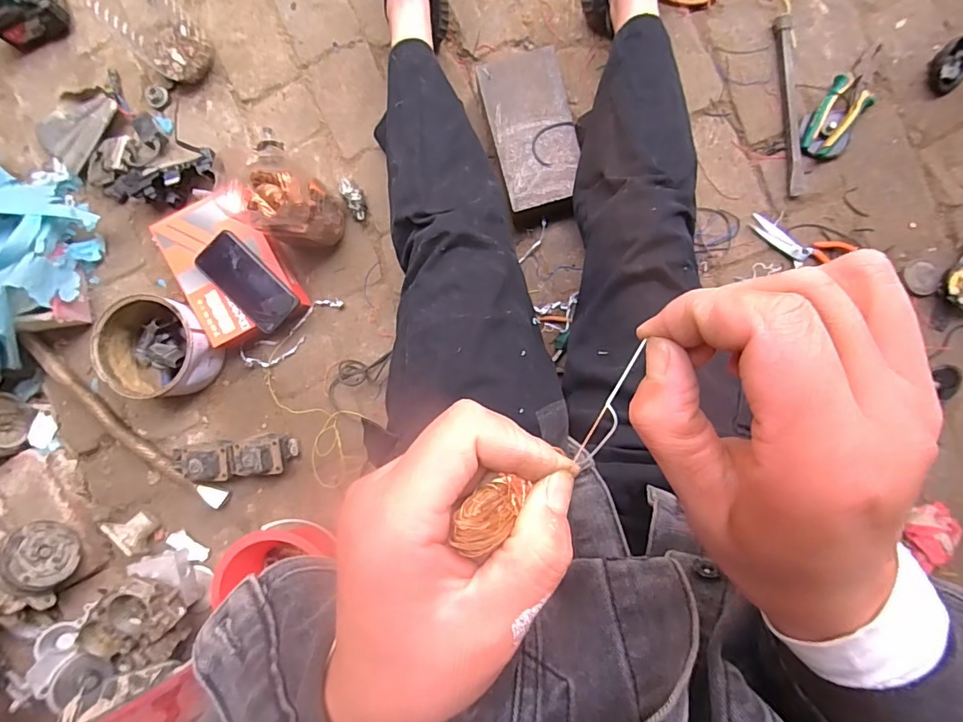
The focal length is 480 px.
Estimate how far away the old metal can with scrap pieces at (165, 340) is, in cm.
74.9
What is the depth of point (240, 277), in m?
0.716
